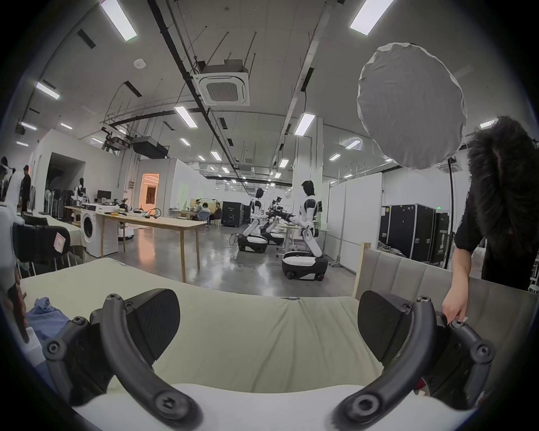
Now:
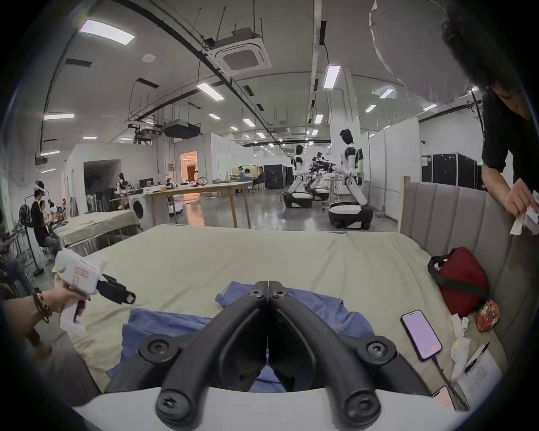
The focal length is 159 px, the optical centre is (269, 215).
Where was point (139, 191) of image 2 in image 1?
[91, 207]
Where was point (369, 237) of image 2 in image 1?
[322, 306]
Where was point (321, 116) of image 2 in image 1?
[286, 161]
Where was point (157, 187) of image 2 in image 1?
[110, 208]
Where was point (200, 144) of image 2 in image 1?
[164, 168]
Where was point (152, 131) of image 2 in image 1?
[121, 141]
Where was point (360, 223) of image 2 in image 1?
[313, 274]
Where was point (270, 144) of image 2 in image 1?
[233, 180]
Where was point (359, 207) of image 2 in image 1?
[313, 259]
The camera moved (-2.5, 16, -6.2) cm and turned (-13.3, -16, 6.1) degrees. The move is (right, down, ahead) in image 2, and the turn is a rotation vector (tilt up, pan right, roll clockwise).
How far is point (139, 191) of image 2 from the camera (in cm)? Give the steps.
Same point in image 1: (91, 207)
Lens distortion: too large to triangulate
Estimated depth: about 221.9 cm
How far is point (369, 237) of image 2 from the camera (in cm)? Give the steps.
Same point in image 1: (322, 306)
Lens distortion: too large to triangulate
Estimated depth: about 82.2 cm
